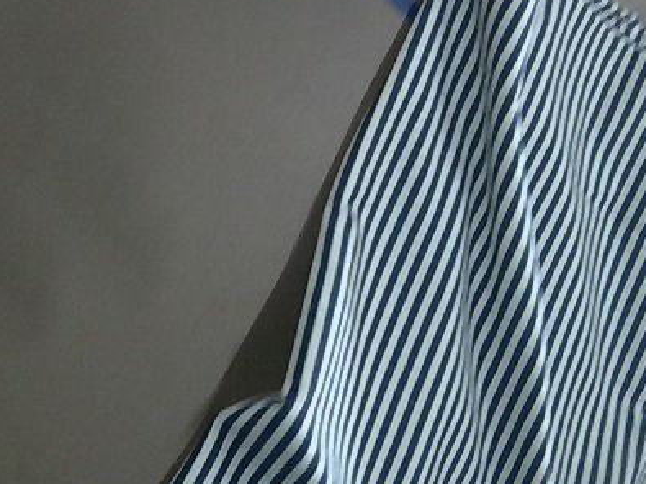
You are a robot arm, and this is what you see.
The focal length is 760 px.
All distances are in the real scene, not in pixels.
The distance from point column 79, row 362 to point column 89, row 97 is 3 inches.
Point column 533, row 398 has a depth from the camera of 13 inches.
The picture puts point column 574, row 43 at a depth of 13 inches.
